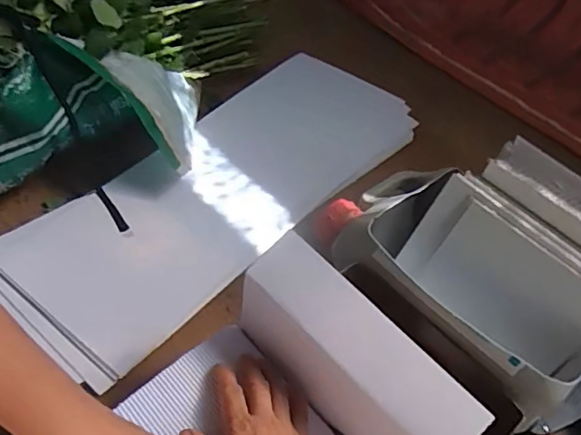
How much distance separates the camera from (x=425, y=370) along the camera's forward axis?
1.265 ft

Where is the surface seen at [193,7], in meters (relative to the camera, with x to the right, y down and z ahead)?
(-0.147, -0.319, 0.799)

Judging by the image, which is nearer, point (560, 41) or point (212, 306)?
point (212, 306)

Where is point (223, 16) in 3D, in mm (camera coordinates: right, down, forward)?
(-109, -327, 855)

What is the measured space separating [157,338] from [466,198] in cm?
35.8

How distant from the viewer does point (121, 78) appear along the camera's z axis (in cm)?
66.6

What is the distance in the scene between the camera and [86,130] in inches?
27.49

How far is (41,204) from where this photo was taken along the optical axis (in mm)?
692

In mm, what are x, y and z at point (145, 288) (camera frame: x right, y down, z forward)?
(-166, 82, 603)

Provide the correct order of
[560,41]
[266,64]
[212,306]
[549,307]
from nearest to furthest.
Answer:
[549,307] → [212,306] → [266,64] → [560,41]

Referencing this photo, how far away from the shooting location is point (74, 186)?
71.9 centimetres

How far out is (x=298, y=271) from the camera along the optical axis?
1.423 ft

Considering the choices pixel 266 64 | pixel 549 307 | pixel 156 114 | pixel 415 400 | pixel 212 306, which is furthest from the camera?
pixel 266 64

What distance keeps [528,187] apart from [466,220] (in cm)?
6.7

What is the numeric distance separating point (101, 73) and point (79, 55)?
0.036 metres

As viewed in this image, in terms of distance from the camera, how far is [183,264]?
2.067ft

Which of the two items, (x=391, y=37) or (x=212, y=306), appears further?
(x=391, y=37)

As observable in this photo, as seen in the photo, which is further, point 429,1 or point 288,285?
point 429,1

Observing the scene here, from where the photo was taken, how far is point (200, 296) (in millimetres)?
604

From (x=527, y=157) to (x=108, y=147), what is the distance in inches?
20.38

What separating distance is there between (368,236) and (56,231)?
385 mm

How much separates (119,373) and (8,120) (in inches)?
12.55

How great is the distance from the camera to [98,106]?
69.8 cm
